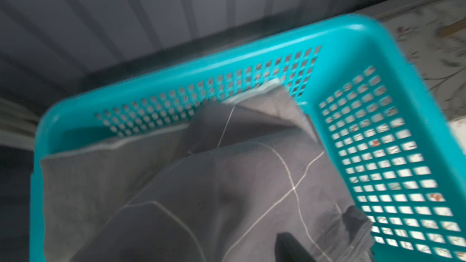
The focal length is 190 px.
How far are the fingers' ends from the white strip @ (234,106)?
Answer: Approx. 5.1 in
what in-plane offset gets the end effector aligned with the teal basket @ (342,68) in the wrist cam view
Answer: Right by 5.7 in and up by 2.3 in
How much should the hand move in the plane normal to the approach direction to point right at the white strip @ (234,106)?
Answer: Right by 0.9 in and up by 1.1 in
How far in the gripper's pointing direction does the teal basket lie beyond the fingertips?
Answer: Approx. 6.0 in
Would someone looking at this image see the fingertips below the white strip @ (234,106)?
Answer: Yes
